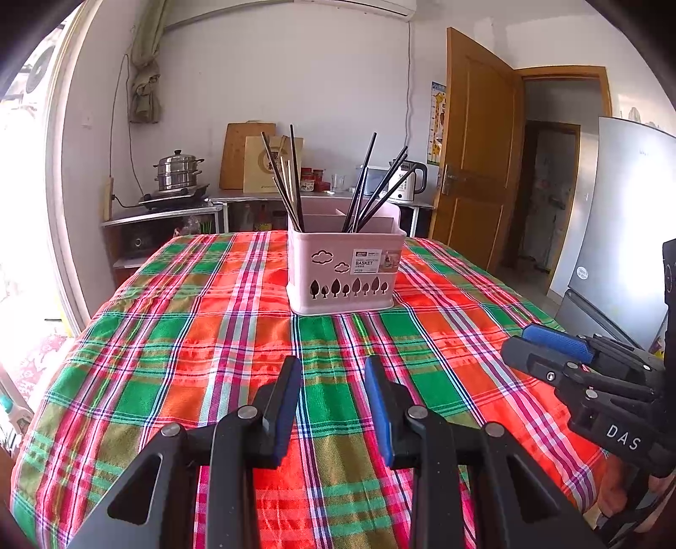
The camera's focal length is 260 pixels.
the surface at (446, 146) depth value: 116.7 cm
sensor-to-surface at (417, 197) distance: 145.5 cm
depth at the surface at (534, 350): 11.3 cm
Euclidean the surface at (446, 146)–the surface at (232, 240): 125.2 cm
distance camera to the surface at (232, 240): 57.1 cm
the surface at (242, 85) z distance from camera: 114.6 cm
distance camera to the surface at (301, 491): 14.0 cm
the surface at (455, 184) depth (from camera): 129.8 cm
